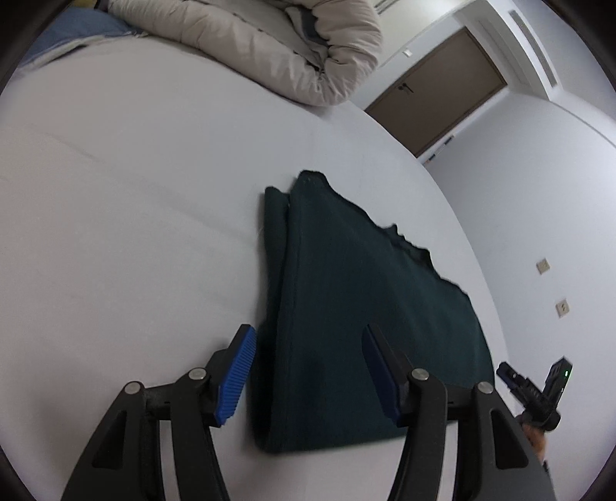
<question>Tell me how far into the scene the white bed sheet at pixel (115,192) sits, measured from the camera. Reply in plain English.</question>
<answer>The white bed sheet at pixel (115,192) sits about 12.8 centimetres away.</answer>
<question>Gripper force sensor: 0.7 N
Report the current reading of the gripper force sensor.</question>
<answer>0.7 N</answer>
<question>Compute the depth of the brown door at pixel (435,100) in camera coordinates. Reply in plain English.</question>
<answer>I'd estimate 186.7 centimetres.</answer>
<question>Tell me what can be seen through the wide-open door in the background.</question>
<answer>Nothing; the door is closed.</answer>
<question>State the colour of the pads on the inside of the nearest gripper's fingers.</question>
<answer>The pads are blue.</answer>
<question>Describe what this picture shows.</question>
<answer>A gripper with its fingers open is in front of a folded dark green garment on a white bed, with a rumpled beige quilt, a brown door and another gripper further back.</answer>
